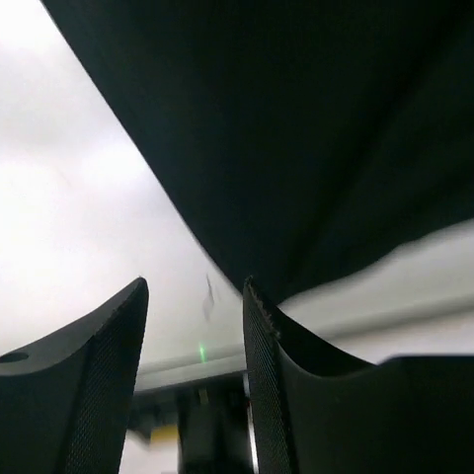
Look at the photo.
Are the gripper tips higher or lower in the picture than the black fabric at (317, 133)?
lower
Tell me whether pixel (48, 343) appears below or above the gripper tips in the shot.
below
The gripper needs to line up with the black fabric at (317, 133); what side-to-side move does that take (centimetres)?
right 6.1 centimetres
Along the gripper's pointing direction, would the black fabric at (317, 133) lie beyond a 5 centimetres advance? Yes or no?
yes
